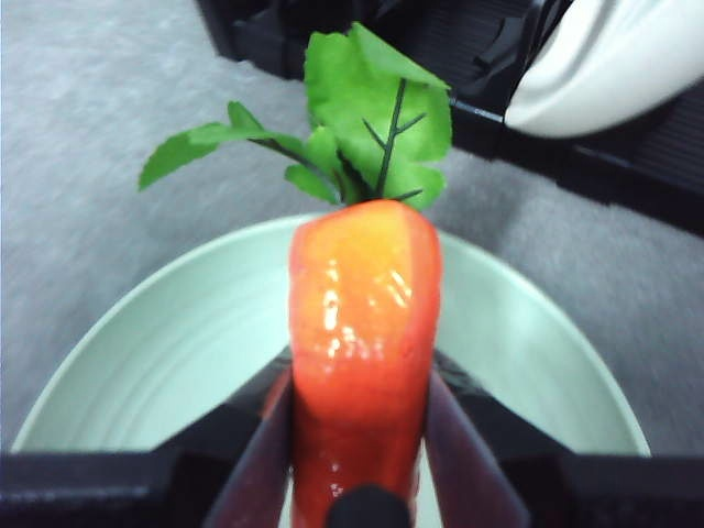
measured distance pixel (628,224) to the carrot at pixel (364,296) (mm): 153
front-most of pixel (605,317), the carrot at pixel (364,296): carrot at pixel (364,296)
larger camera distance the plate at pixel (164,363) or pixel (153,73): pixel (153,73)
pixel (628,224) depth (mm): 205
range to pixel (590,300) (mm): 192
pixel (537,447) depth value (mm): 84
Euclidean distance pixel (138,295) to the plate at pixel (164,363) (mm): 29
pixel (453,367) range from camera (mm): 119
